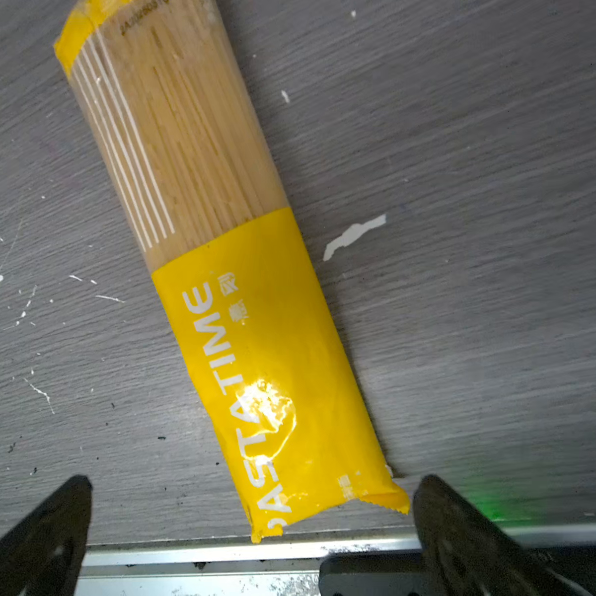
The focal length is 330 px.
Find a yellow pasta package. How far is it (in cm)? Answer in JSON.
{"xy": [146, 56], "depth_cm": 14.7}
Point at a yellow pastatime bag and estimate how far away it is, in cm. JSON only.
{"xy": [242, 299], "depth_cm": 15.1}
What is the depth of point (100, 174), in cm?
18.9
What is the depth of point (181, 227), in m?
0.154
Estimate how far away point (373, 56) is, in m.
0.147
